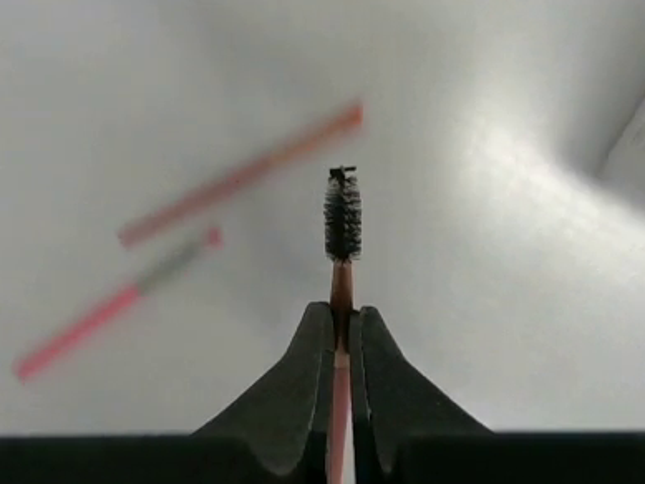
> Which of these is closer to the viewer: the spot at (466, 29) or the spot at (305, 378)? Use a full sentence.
Between the spot at (466, 29) and the spot at (305, 378), the one that comes first in depth is the spot at (305, 378).
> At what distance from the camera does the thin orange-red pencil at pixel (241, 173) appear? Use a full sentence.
Looking through the camera, the thin orange-red pencil at pixel (241, 173) is about 9.4 inches away.
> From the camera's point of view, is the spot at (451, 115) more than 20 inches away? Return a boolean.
False
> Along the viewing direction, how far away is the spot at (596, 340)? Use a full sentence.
In camera coordinates, the spot at (596, 340) has a depth of 9.2 inches.
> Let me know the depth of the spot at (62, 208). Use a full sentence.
The estimated depth of the spot at (62, 208) from the camera is 9.9 inches.
